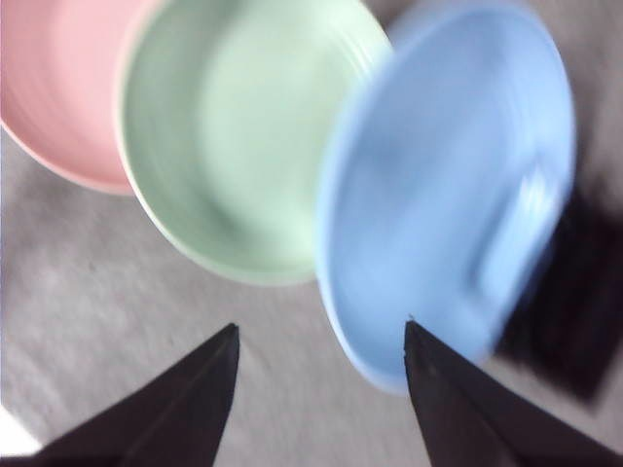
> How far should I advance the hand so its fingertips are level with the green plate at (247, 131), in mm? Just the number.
199
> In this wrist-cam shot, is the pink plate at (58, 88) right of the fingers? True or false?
False
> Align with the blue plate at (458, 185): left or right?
right
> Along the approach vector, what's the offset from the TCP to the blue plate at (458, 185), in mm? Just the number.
144
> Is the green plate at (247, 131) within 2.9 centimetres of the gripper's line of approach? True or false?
False
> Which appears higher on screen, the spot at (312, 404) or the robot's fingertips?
The robot's fingertips
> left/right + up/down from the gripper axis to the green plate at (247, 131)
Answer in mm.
left by 49, up by 28
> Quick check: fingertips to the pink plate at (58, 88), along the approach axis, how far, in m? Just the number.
0.255
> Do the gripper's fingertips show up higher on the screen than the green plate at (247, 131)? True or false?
False
